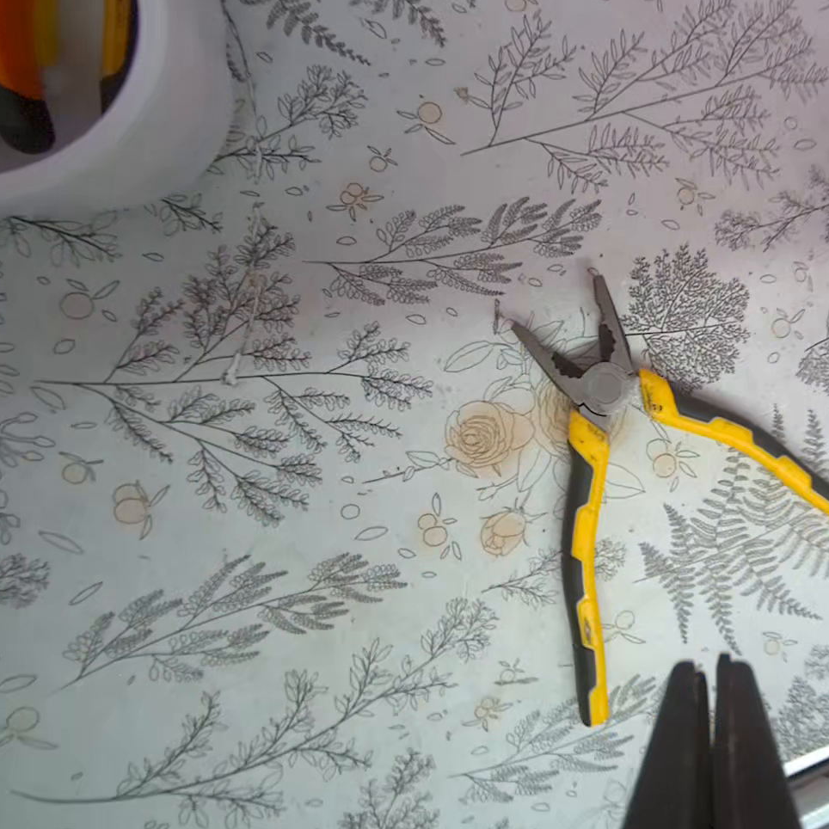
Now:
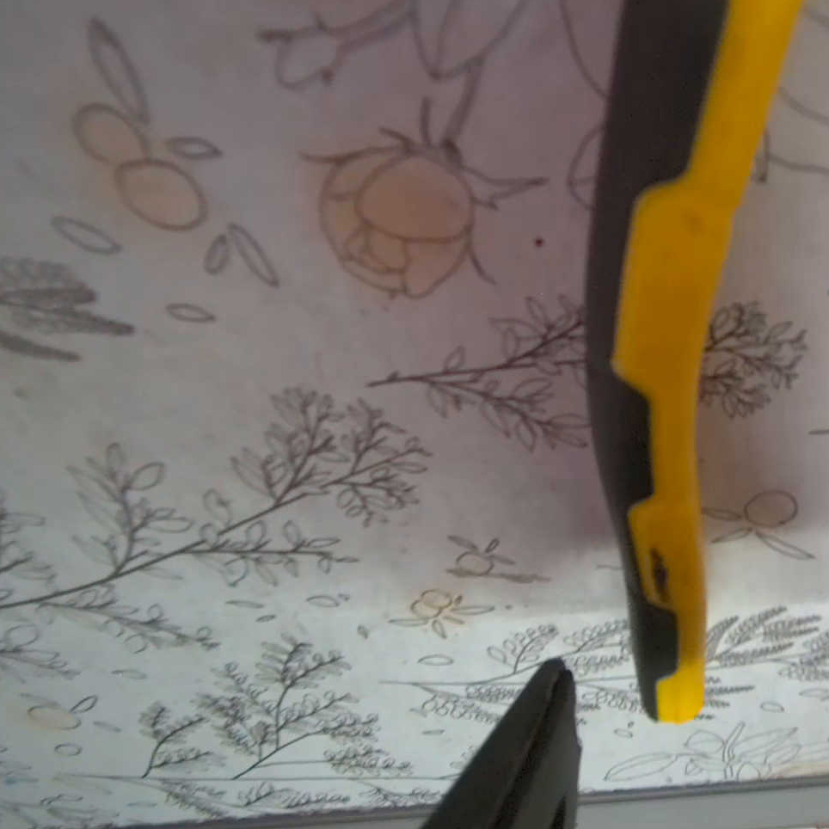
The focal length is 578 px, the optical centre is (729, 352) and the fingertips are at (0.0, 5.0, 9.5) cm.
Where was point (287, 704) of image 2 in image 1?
[390, 813]
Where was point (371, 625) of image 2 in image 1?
[453, 729]
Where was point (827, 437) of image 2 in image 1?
[639, 583]
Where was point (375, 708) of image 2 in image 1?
[441, 798]
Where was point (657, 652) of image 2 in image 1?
[587, 685]
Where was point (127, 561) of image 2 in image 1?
[352, 708]
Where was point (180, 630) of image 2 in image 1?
[356, 756]
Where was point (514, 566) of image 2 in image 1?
[524, 673]
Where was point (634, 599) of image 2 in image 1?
[577, 681]
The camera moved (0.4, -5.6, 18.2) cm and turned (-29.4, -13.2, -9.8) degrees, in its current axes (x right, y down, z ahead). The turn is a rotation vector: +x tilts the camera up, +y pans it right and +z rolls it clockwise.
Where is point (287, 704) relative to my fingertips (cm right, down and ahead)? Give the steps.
In image 1: (390, 813)
Lens distortion: small
Corrected for the turn = (390, 813) rotated by (29.4, 13.2, 9.8) degrees = (564, 391)
Parallax in y = 391 - 704 = -313 px
Pixels from centre = 391 - 352 = 39 px
Depth = (focal length · move down - pixels from centre · move ahead) / parallax = (578 · (-5.6) - 39 · 18.2) / (-313) = (-3236.8 - 709.8) / (-313) = -3946.6 / (-313) = 12.6 cm
Right of the camera ≈ -9.6 cm
Down from the camera ≈ 7.2 cm
Offset = (right, down, depth) - fingertips = (-9.6, 7.2, 12.6) - (0.0, 5.0, 9.5) = (-9.6, 2.2, 3.1) cm
Between the fingers? no
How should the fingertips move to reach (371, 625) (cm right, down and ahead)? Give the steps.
In image 1: (453, 729)
Lens distortion: small, but non-square pixels can throw off triangulation
Estimated depth ≈ 10.4 cm
Right of the camera ≈ -6.4 cm
Down from the camera ≈ 4.6 cm
Offset = (right, down, depth) - fingertips = (-6.4, 4.6, 10.4) - (0.0, 5.0, 9.5) = (-6.4, -0.4, 0.9) cm
Between the fingers? no
